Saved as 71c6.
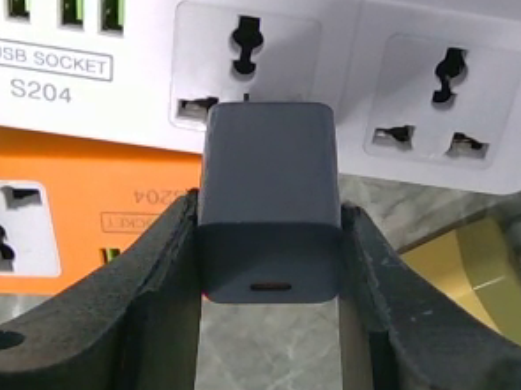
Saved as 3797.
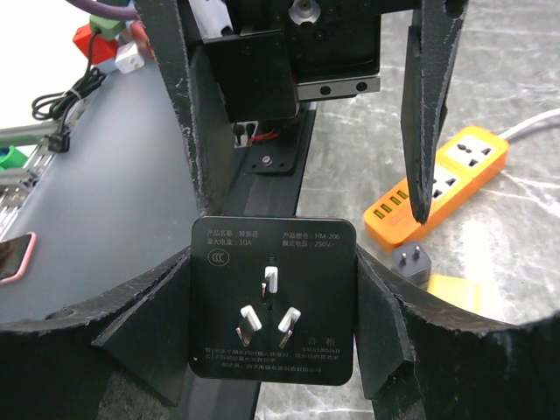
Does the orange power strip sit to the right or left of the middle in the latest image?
right
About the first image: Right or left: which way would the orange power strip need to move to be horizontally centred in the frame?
right
